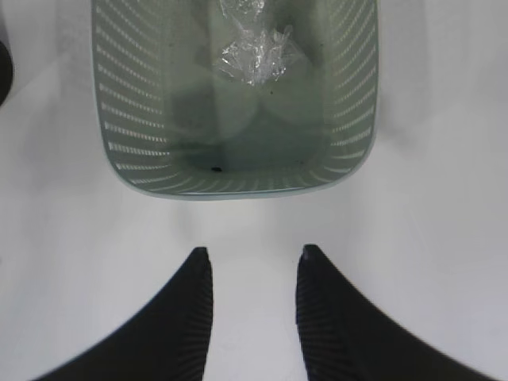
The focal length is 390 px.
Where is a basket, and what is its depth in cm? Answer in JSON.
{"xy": [239, 190], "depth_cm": 21.6}
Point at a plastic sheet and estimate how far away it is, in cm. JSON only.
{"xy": [254, 51], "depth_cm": 26.4}
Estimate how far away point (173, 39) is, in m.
0.304
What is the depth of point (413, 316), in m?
0.279
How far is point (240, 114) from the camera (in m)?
0.298
